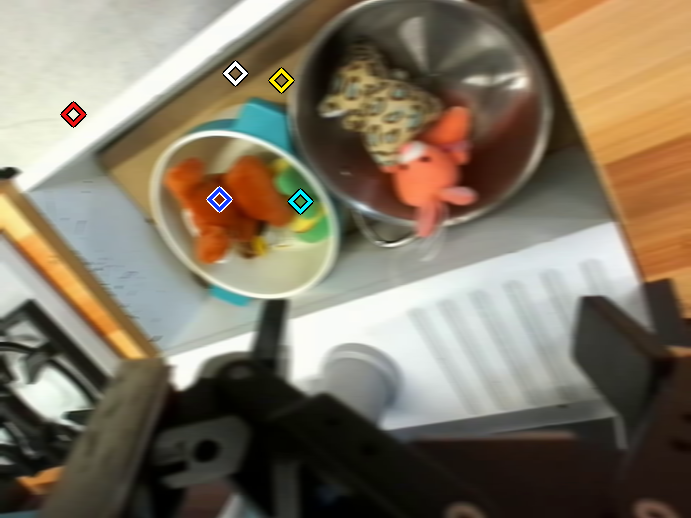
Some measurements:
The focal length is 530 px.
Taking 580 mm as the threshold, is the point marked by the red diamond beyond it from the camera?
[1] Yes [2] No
1
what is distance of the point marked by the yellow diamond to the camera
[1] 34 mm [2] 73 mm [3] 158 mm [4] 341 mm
4
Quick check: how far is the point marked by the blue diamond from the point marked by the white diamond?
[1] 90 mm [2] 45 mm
1
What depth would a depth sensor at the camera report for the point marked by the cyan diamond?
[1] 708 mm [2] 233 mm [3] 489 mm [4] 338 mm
4
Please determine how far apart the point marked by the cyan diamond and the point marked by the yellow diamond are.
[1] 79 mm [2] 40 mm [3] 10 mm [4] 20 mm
1
